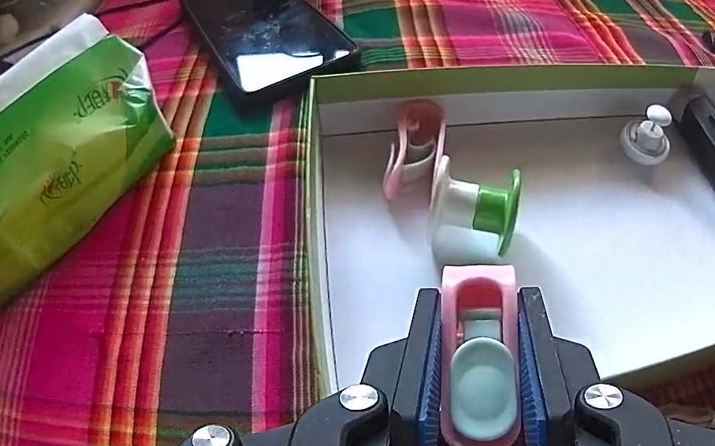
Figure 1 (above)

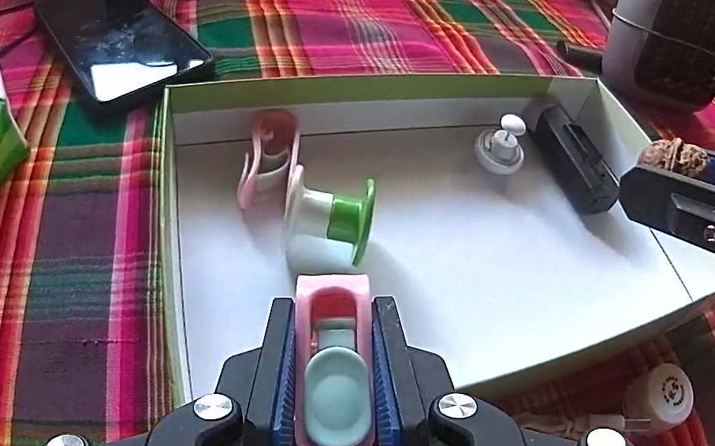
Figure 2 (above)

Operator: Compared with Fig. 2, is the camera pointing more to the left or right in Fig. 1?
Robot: left
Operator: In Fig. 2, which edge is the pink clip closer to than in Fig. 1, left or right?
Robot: left
